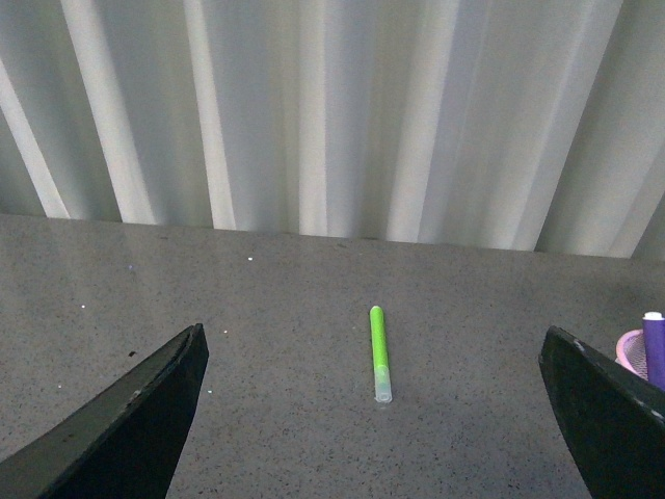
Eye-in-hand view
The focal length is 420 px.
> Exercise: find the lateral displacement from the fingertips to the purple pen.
Right 26.8 cm
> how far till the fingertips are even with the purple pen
Approximately 20.0 cm
